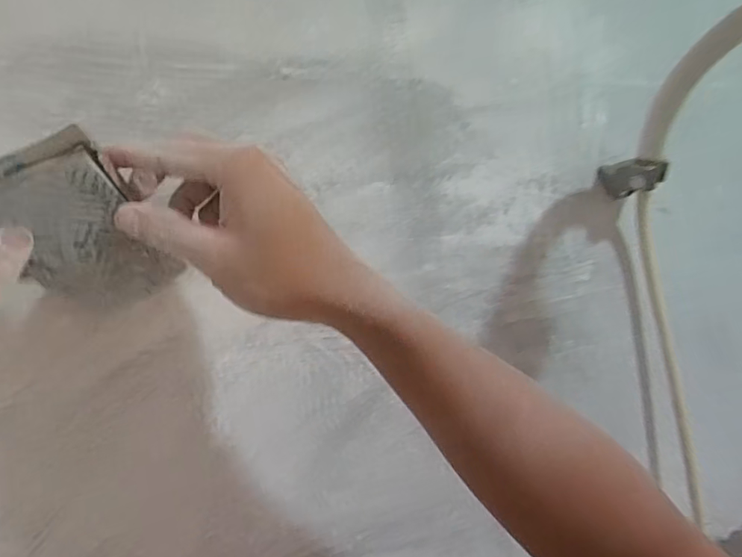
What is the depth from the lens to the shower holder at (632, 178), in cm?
48.0
